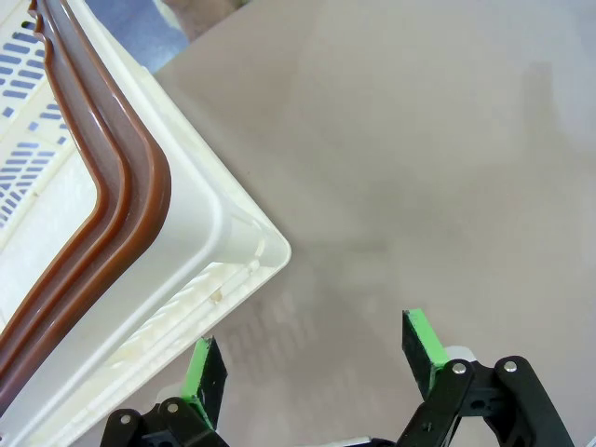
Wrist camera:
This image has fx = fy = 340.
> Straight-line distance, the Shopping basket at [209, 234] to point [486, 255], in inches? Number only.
9.4
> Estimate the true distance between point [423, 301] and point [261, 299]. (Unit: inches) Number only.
5.2
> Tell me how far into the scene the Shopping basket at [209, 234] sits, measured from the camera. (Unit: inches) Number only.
4.0
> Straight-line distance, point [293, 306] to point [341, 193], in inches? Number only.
3.9
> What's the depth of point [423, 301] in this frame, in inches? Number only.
10.0
